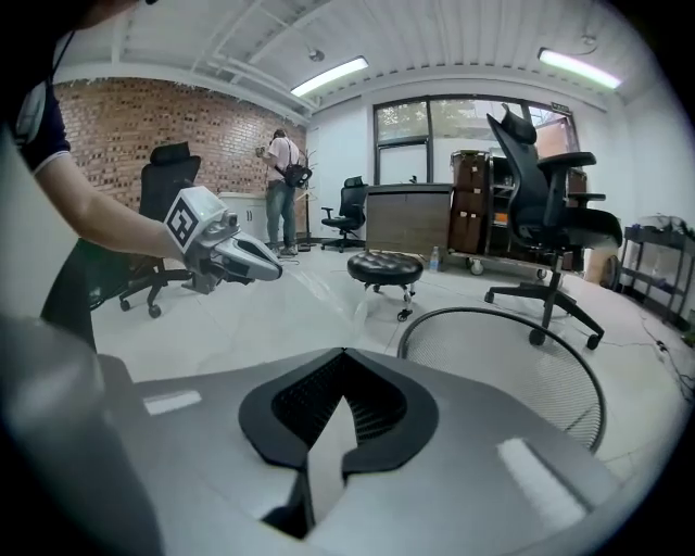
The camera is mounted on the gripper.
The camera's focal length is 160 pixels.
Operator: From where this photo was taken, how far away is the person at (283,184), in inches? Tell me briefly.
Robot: Looking through the camera, the person at (283,184) is about 69.2 in away.
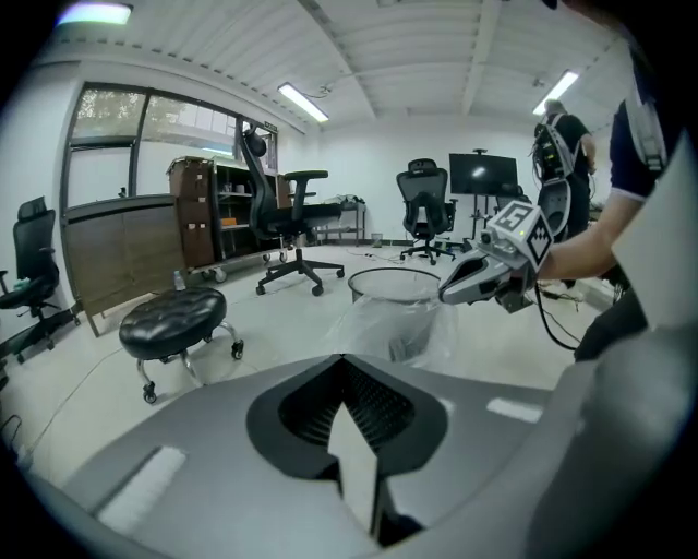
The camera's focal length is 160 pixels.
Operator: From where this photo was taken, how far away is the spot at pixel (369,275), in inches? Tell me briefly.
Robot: Looking through the camera, the spot at pixel (369,275) is about 18.3 in away.
